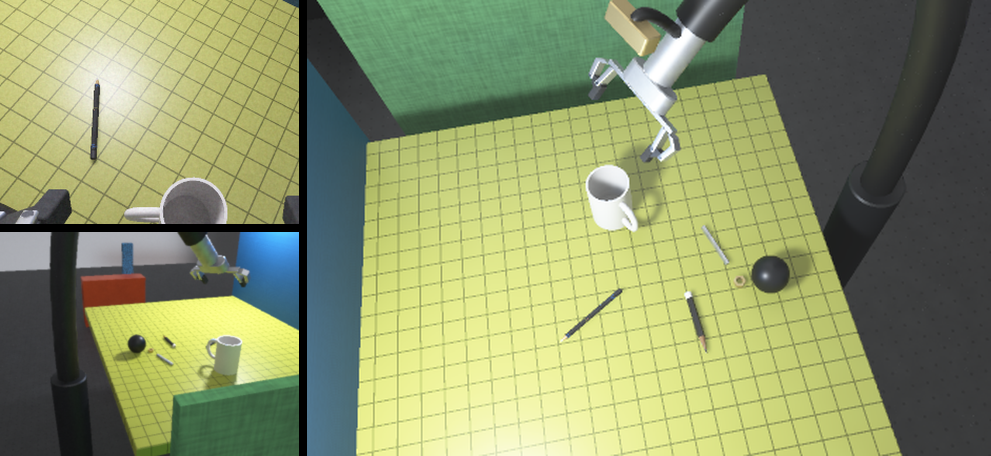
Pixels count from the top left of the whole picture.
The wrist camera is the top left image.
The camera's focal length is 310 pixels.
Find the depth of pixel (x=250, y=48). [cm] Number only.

47.7

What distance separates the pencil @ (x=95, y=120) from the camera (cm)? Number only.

41.8

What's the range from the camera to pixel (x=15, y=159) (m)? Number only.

0.406

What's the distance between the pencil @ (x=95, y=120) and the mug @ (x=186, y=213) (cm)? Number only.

17.0

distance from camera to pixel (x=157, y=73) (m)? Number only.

0.458

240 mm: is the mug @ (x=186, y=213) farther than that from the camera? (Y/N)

Y

